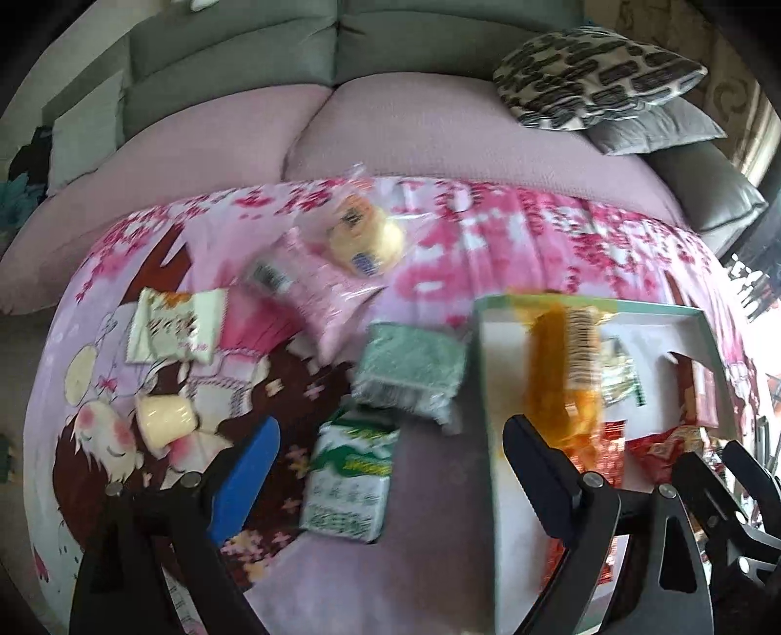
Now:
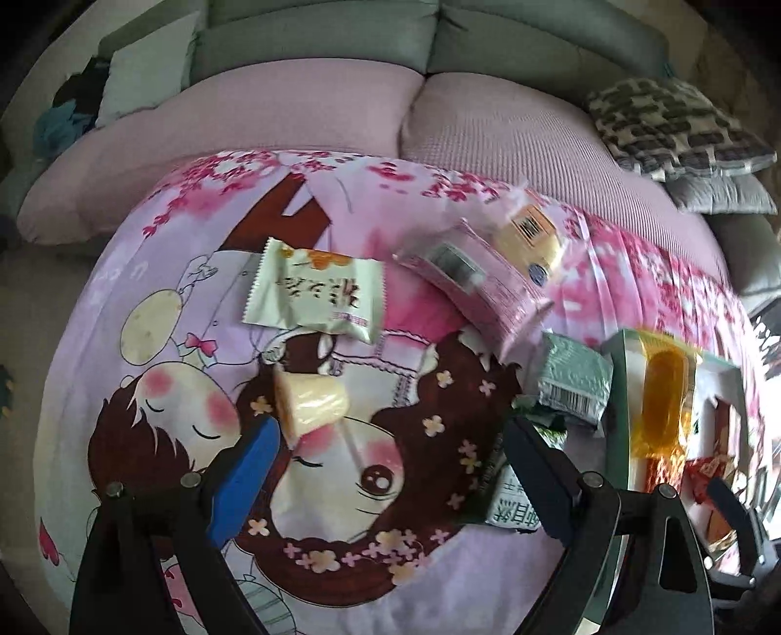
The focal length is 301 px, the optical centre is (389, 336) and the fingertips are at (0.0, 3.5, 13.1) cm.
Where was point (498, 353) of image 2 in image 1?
[320, 355]
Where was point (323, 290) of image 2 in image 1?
[171, 326]
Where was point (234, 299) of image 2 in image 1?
[126, 344]
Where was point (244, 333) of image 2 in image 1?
[132, 370]
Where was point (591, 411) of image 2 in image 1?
[423, 404]
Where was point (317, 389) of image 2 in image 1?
[160, 409]
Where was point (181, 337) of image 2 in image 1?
[96, 380]
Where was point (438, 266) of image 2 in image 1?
[261, 283]
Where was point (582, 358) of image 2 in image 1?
[413, 346]
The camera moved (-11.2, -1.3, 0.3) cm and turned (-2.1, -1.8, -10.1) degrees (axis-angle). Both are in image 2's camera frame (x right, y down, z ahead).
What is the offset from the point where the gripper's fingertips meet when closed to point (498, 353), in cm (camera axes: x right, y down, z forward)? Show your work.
Match in image 1: (320, 355)
Lens distortion: small
Corrected for the turn = (320, 355) rotated by (2.1, 1.8, 10.1) degrees = (329, 332)
Shift in x = 329 − 498 = -169 px
Pixels from centre = 329 − 389 = -60 px
Depth = (focal length × move right − pixels from centre × move ahead) ÷ shift = (301 × (-11.2) − (-60) × 0.3) ÷ (-169) = (-3371.2 − (-18)) ÷ (-169) = -3353.2 ÷ (-169) = 19.8 cm
Right of the camera ≈ 7.6 cm
Down from the camera ≈ 1.2 cm
From the fingertips = (right, down, depth) − fingertips = (7.6, 1.2, 19.8) − (0.0, 3.5, 13.1) = (7.6, -2.3, 6.7) cm
Between the fingers? no
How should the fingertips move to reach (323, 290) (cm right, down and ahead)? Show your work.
Match in image 1: (171, 326)
Lens distortion: too large to triangulate
Estimated depth ≈ 18.5 cm
Right of the camera ≈ -4.2 cm
Down from the camera ≈ -2.9 cm
From the fingertips = (right, down, depth) − fingertips = (-4.2, -2.9, 18.5) − (0.0, 3.5, 13.1) = (-4.2, -6.4, 5.4) cm
Between the fingers? no
